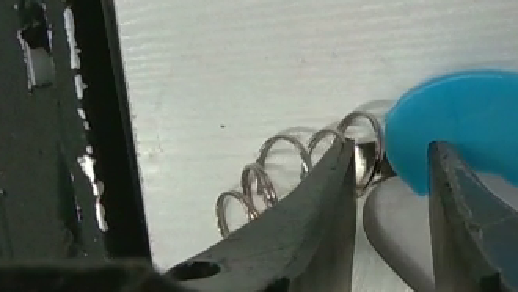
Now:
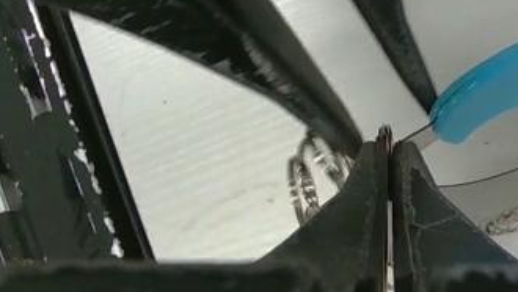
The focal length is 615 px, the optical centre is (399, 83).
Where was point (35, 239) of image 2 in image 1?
[11, 257]
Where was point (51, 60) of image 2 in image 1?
[66, 6]
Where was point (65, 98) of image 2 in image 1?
[77, 71]
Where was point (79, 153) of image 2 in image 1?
[85, 162]
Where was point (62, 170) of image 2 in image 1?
[59, 182]
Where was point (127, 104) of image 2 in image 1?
[165, 111]
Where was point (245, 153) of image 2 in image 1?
hidden
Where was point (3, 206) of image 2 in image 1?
out of view
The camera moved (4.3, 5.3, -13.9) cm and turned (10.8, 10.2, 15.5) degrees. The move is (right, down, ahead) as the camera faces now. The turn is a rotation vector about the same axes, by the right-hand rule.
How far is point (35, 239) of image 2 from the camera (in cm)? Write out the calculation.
Match in image 1: (11, 257)
Lens distortion: too large to triangulate
Depth ~ 30.1 cm
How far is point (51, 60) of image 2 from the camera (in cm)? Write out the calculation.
Match in image 1: (66, 6)
Lens distortion: small
Without the rotation = (66, 6) rotated by (-10.8, -10.2, -15.5) degrees = (-89, 239)
Shift in y = 239 - 60 = 179 px
Pixels from centre = 239 - 83 = 156 px
Depth = (focal length * move down - pixels from centre * move ahead) / shift = (615 * 5.3 - 156 * (-13.9)) / 179 = (3259.5 - (-2168.4)) / 179 = 5427.9 / 179 = 30.3 cm
